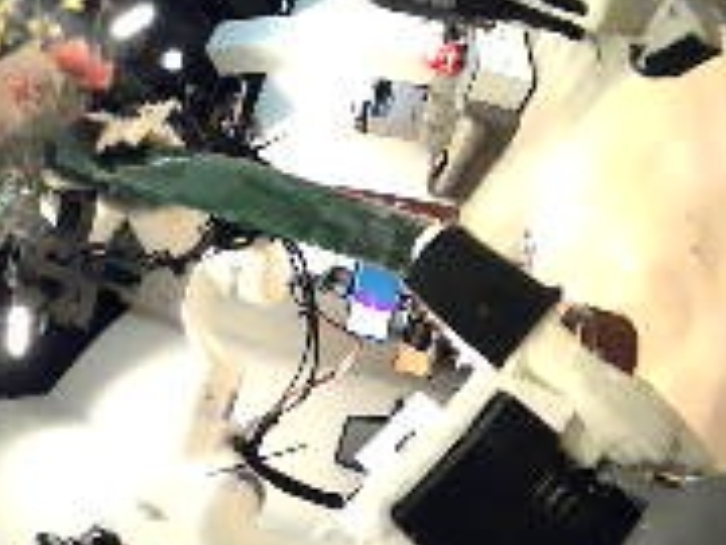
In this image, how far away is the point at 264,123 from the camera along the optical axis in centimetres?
511.4

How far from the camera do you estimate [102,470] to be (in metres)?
1.261

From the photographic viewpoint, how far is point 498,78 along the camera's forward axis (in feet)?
7.368

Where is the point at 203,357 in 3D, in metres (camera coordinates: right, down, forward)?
(-0.224, 0.121, 0.385)

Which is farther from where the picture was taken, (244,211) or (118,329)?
(118,329)

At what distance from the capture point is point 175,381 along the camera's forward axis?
223.9 centimetres

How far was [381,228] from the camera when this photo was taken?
159mm

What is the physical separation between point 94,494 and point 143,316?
2.161m

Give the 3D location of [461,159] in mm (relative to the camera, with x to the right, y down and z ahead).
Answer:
(1066, -1176, 3147)

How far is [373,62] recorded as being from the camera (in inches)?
137.03

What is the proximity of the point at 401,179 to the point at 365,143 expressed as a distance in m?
0.852

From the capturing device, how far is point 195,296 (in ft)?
1.375

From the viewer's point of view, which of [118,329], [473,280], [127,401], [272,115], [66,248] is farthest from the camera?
[272,115]

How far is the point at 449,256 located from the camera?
0.264 ft

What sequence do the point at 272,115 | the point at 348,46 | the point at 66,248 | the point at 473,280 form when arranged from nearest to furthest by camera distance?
the point at 473,280 < the point at 66,248 < the point at 348,46 < the point at 272,115

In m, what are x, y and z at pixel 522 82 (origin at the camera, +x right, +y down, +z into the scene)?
(1.377, -1.538, 2.201)

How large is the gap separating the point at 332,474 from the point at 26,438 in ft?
7.598

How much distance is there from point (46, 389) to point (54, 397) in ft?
0.786

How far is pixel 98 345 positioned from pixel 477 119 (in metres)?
4.377

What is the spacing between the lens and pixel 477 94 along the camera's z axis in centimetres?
244.3

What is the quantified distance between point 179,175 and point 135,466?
232.7cm

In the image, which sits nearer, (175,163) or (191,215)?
(175,163)

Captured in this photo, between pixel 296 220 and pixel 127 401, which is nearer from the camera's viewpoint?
pixel 296 220
